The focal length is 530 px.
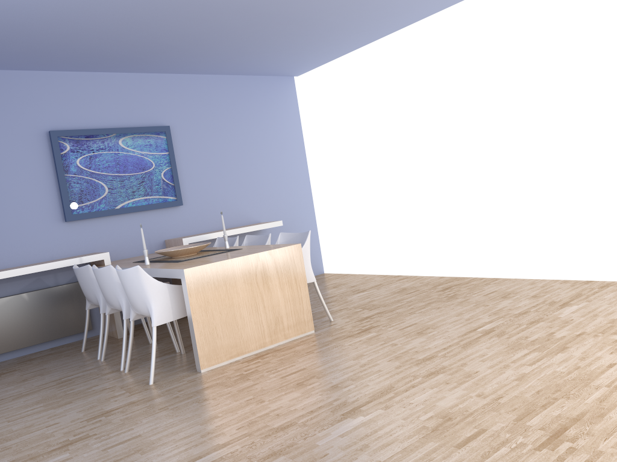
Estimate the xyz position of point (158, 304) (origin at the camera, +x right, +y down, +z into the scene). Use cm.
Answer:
(-102, 50, 363)

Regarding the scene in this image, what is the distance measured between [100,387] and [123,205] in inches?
95.9

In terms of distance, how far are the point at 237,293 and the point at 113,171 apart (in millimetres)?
2558

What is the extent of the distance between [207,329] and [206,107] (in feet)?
11.4

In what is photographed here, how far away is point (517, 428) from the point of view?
2.19 meters

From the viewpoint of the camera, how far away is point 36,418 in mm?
3215

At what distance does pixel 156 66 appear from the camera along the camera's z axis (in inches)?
225

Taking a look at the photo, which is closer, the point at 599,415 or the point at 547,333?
the point at 599,415

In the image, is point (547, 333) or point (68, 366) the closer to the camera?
point (547, 333)

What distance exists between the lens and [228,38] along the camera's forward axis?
5.16 meters

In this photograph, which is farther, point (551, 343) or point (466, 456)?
point (551, 343)

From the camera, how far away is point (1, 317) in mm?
4883

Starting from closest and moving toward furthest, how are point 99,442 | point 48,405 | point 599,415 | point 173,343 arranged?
point 599,415, point 99,442, point 48,405, point 173,343

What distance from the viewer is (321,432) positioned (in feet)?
7.98

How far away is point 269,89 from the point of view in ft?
22.7

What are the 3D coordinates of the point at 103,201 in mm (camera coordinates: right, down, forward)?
(-2111, -307, 5499)

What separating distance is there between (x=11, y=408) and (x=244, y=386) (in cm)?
160

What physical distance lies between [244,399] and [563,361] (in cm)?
173

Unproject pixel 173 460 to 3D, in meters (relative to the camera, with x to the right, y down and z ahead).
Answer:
(-0.60, 1.02, 2.38)

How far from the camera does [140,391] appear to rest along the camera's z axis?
11.3 ft

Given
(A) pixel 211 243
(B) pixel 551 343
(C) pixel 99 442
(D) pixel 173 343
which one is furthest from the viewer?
(A) pixel 211 243

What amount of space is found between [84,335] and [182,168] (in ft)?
7.17

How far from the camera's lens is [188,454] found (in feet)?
7.94
